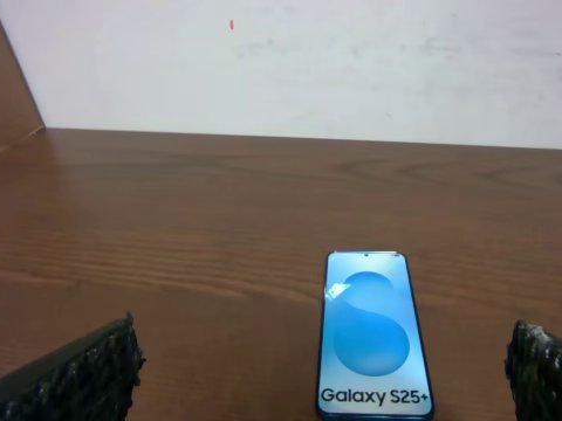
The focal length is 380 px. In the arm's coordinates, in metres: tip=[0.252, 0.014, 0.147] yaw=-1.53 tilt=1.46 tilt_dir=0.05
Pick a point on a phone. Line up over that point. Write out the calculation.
Phone: at (372, 374)
Where the gripper would land: below the picture
Error right in the picture ≈ 0.029 m
Error up in the picture ≈ 0.093 m
Picture right, in the arm's axes = (cos(yaw), sin(yaw)) = (cos(-1.53), sin(-1.53)) = (0.041, -0.999)
Picture up, in the arm's axes = (-sin(yaw), cos(yaw)) = (0.999, 0.041)
Move = error right * picture right + error up * picture up = 0.029 * (0.041, -0.999) + 0.093 * (0.999, 0.041) = (0.094, -0.025) m
New position = tip + move = (0.252, 0.014) + (0.094, -0.025) = (0.346, -0.011) m
Length of the move = sqrt(0.094^2 + (-0.025)^2) = 0.097 m
Lined up to begin with (within 0.02 m)? 0.097 >= 0.02, so no
